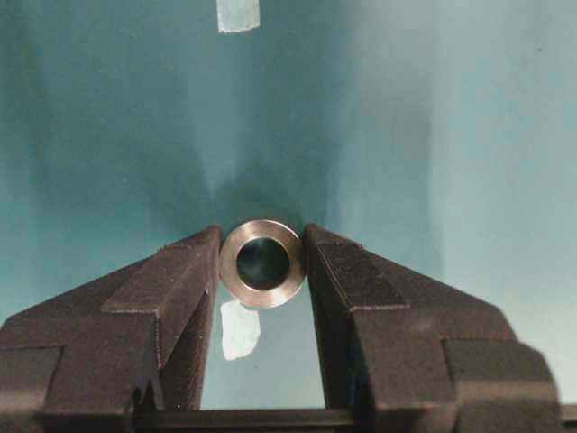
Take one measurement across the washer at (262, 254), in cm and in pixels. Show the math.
Real size ~ 2.5 cm
Edges: (262, 219), (262, 308)
Size in the image = 308 - 219 = 89 px
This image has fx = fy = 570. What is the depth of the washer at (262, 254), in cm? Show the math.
Depth = focal length * real size / size in the image = 570 * 2.5 / 89 = 16.0 cm
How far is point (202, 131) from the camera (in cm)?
14.5
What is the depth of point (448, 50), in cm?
14.3
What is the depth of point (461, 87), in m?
0.145
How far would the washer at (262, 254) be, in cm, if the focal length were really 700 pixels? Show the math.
Depth = focal length * real size / size in the image = 700 * 2.5 / 89 = 19.7 cm
